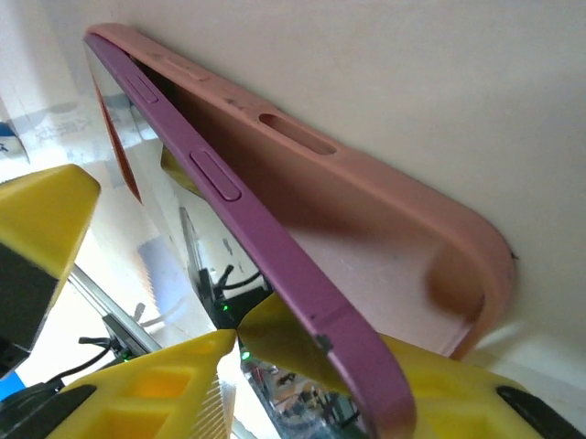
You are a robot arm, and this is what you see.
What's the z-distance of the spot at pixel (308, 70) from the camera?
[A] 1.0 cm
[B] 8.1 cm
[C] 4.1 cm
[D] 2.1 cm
B
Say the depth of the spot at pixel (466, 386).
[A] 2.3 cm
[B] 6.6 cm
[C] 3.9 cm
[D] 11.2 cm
B
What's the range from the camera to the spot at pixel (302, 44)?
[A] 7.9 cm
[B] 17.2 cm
A
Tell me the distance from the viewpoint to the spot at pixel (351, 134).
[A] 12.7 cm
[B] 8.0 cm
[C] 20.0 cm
B
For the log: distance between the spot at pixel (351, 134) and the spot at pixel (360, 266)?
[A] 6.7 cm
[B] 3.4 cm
B
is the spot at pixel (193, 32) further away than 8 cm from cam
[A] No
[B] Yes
B
